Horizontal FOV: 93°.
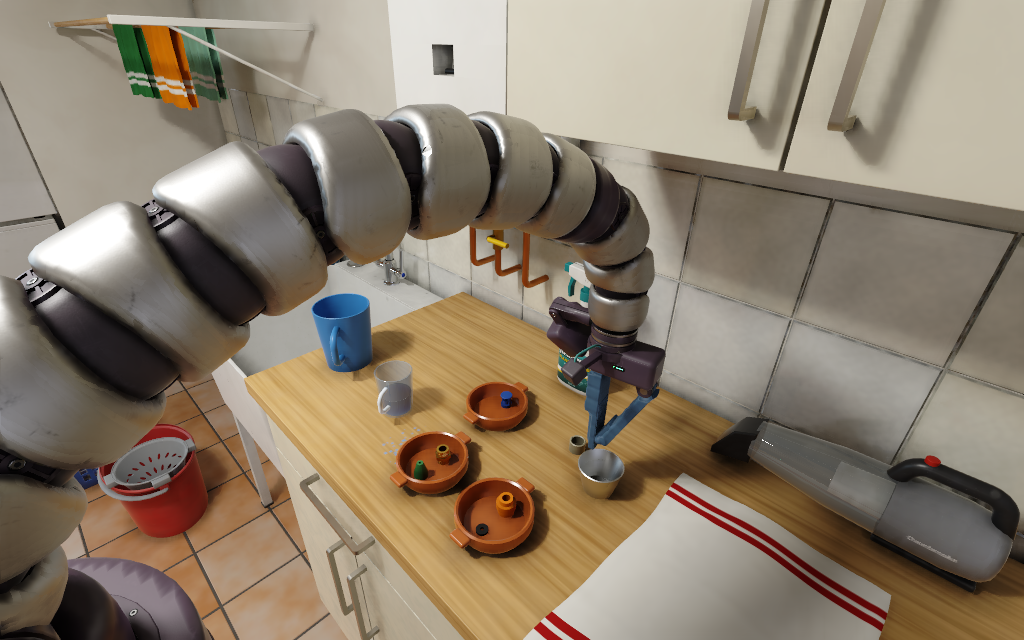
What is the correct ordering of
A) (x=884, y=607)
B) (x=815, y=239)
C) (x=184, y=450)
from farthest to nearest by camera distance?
(x=184, y=450) → (x=815, y=239) → (x=884, y=607)

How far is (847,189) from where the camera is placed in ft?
2.30

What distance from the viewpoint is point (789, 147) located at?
1.479ft

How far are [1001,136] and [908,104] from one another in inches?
2.45

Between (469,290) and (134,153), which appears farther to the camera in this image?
(134,153)

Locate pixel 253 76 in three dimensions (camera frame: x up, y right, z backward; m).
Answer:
(0.984, -1.045, -1.972)

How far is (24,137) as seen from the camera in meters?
1.99

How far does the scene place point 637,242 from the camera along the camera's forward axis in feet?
1.81

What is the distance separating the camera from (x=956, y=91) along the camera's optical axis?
35.3 cm

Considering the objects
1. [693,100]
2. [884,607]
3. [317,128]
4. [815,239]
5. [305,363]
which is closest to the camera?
[317,128]

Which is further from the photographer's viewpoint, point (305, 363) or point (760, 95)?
point (305, 363)

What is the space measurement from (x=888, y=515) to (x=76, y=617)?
2.910 feet

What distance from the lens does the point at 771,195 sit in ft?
2.53

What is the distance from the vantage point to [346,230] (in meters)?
0.31

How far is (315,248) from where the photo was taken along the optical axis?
0.30 metres

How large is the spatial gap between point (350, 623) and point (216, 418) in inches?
57.49

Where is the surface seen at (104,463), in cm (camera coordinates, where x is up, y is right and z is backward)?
(-7.9, -22.6, -27.0)

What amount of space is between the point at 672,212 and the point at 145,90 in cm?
199.2

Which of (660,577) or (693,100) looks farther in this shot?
(660,577)

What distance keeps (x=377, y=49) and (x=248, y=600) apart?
171.6 cm

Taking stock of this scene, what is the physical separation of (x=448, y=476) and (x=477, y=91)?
0.65m

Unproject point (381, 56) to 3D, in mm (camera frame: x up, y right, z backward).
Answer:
(729, -361, -1349)

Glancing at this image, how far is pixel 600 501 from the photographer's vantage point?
0.78m
